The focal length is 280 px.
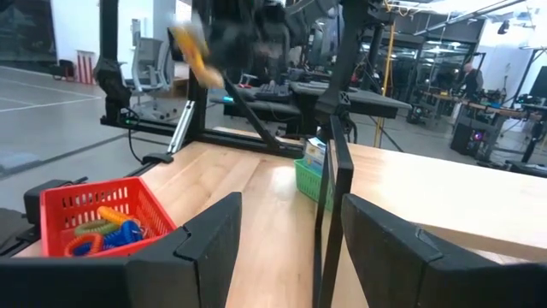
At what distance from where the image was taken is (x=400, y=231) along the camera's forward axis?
7.2 centimetres

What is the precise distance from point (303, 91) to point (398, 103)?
1.208 ft

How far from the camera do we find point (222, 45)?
36.5cm

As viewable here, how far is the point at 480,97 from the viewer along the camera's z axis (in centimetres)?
423.6

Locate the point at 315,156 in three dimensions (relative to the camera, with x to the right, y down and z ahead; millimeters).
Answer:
(83, 1, 511)

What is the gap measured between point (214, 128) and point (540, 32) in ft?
17.49

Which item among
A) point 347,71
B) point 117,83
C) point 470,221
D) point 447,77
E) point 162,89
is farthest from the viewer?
point 447,77

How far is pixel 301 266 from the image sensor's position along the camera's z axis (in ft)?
1.15

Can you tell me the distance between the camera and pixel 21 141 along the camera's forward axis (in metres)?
2.59

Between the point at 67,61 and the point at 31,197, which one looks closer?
the point at 31,197

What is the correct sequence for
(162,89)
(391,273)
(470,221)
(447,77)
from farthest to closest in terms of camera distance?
(447,77)
(162,89)
(470,221)
(391,273)

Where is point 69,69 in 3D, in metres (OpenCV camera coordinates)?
(-3.359, -1.430, 4.555)

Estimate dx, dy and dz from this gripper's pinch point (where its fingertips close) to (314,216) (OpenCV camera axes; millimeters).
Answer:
(64, 85, 358)

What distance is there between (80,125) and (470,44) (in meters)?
5.64

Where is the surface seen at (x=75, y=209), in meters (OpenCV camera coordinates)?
(-0.252, 0.069, 0.352)

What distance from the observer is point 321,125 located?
0.69 m

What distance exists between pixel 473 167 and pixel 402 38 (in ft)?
16.09

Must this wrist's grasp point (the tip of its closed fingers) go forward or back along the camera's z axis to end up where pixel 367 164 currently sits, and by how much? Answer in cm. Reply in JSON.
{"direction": "forward", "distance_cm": 19.0}

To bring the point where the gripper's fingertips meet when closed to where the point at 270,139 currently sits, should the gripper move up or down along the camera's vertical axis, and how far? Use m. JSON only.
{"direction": "up", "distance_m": 0.059}

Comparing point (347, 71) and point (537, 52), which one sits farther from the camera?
point (537, 52)

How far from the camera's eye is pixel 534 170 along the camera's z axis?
3.29 meters

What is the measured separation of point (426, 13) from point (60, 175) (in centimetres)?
532.3

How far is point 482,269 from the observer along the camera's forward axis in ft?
0.15

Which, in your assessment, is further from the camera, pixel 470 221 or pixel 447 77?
pixel 447 77

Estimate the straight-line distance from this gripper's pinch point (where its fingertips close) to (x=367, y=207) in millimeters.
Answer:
29

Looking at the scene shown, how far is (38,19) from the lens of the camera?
4.22 meters

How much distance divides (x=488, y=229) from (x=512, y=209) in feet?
0.20
